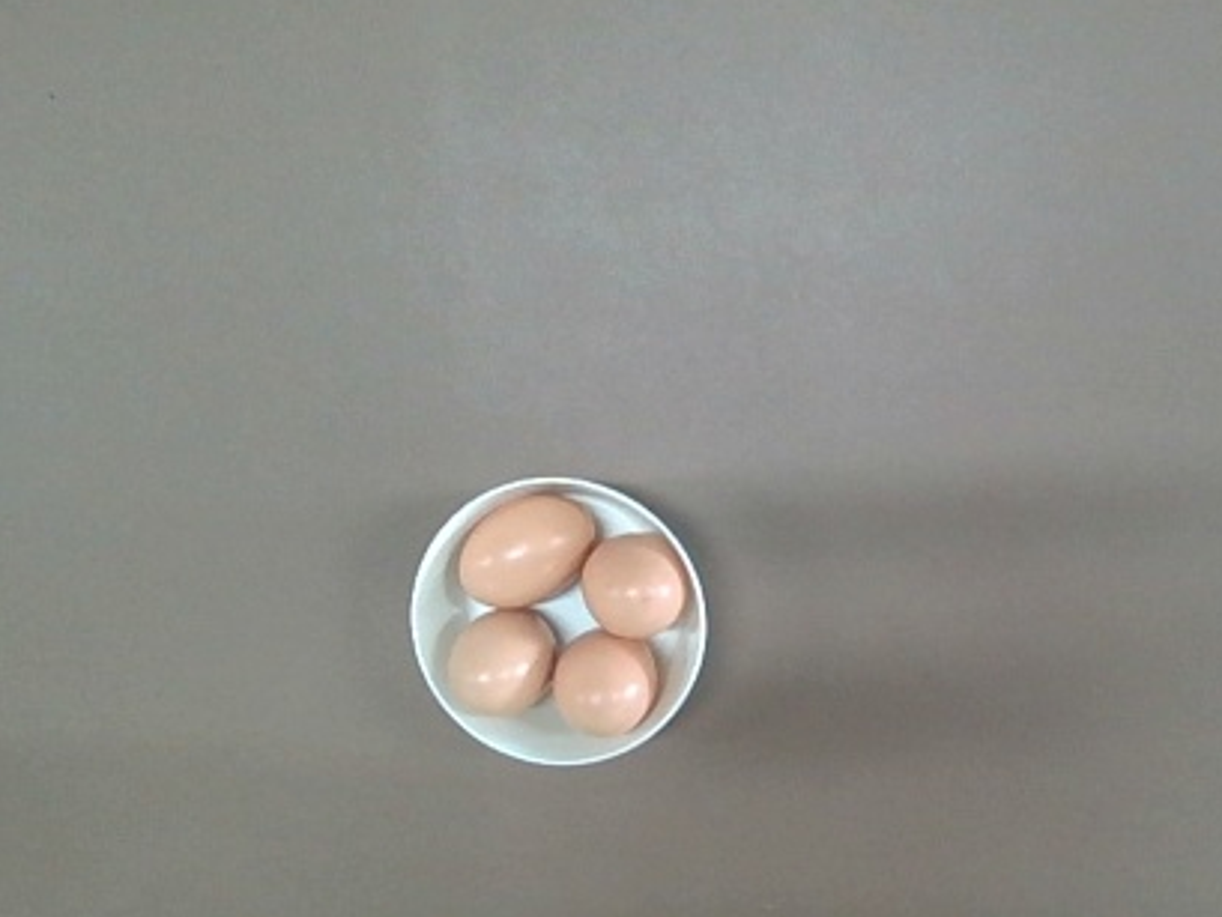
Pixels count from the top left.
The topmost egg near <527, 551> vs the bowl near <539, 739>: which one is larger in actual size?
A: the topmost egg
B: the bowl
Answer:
B: the bowl
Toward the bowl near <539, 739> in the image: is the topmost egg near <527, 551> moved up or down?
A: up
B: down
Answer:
B: down
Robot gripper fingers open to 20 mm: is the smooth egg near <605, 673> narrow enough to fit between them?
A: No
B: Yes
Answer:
A: No
